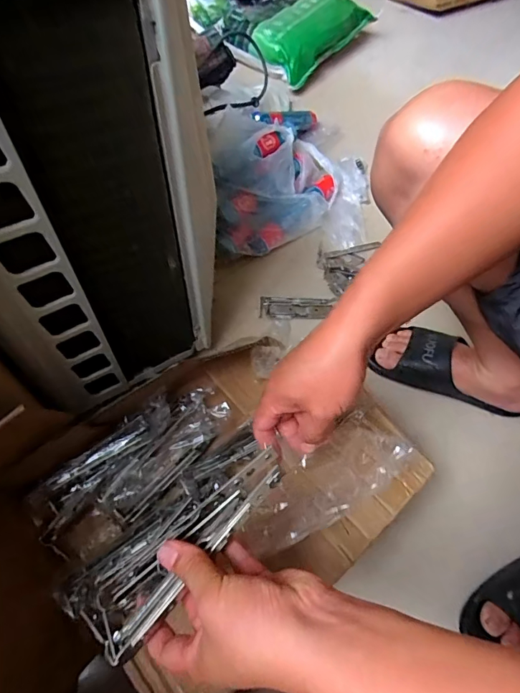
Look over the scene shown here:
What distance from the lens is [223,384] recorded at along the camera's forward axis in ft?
2.366

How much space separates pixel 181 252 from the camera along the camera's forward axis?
1.854 feet

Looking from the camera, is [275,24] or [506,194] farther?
[275,24]

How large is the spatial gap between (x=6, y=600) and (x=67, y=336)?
0.312 meters

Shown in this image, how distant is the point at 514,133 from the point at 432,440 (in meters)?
0.513

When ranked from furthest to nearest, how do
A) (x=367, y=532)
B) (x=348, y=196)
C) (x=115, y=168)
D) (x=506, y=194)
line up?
1. (x=348, y=196)
2. (x=367, y=532)
3. (x=115, y=168)
4. (x=506, y=194)

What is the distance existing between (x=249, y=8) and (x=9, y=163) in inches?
50.23

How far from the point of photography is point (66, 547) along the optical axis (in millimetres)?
561

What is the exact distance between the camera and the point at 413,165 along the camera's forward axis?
15.80 inches

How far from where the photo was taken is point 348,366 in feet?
1.160

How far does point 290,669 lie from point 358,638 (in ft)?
0.143

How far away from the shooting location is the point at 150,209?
49.0 cm

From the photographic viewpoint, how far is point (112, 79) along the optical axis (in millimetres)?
375

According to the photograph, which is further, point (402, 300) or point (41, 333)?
point (41, 333)

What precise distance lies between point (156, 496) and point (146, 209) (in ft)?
1.265

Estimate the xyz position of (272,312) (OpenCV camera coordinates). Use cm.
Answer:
(2.3, -6.2, 78.4)

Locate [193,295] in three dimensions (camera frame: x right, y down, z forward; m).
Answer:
(-0.099, -0.074, 0.633)

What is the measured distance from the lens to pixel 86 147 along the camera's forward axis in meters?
0.391

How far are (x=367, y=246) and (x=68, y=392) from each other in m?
0.640

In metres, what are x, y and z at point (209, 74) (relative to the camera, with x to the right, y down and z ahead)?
(-0.102, -0.547, 0.874)

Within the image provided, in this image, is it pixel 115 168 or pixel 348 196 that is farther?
pixel 348 196

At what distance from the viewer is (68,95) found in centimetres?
35.7

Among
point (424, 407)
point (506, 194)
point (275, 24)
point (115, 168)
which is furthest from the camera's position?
point (275, 24)
